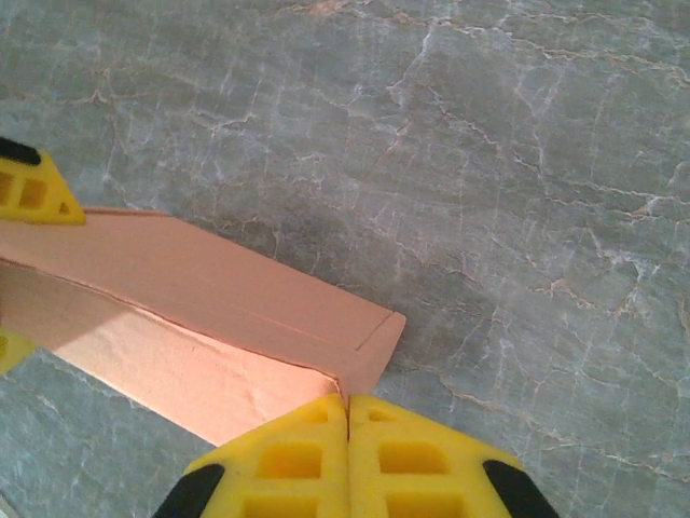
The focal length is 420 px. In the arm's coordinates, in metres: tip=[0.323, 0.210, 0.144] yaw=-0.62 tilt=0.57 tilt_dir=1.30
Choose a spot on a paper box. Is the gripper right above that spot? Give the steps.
Paper box: at (219, 337)
Going straight down, the gripper lands at: (403, 342)
Error right in the picture: about -0.038 m
Error up in the picture: about 0.014 m
Picture right, in the arm's axes = (cos(yaw), sin(yaw)) = (cos(-0.62), sin(-0.62)) = (0.814, -0.581)
Picture up, in the arm's axes = (-sin(yaw), cos(yaw)) = (0.581, 0.814)
Move = error right * picture right + error up * picture up = -0.038 * (0.814, -0.581) + 0.014 * (0.581, 0.814) = (-0.023, 0.033) m
Target = tip + move = (0.323, 0.210) + (-0.023, 0.033) = (0.300, 0.243) m
Length of the move = sqrt((-0.023)^2 + 0.033^2) = 0.040 m
Lined up (within 0.02 m)? 0.040 >= 0.02, so no
